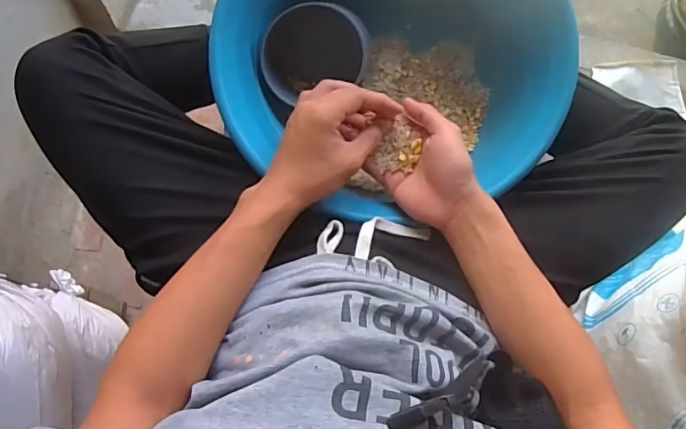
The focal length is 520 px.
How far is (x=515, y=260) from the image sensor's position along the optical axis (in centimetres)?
45.3

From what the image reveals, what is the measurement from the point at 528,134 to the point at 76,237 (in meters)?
1.035

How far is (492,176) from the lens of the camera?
0.527 m

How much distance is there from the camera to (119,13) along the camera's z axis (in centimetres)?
121.1

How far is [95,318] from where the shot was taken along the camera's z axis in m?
0.811

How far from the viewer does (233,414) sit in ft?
1.044

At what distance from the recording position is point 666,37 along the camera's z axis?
1.395m

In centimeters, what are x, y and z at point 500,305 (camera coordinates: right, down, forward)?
(14.1, 8.3, 44.9)

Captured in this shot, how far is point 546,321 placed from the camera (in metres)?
0.429

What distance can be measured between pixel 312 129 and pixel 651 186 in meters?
0.379

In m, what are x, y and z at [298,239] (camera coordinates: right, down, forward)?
(-0.041, 0.023, 0.480)

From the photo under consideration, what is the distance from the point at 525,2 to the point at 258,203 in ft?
1.173

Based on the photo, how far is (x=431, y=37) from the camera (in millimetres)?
623

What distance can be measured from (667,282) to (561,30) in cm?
55.2

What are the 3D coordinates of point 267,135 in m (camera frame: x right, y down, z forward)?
(-0.080, -0.081, 0.539)

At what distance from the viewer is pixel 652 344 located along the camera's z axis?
0.706 meters
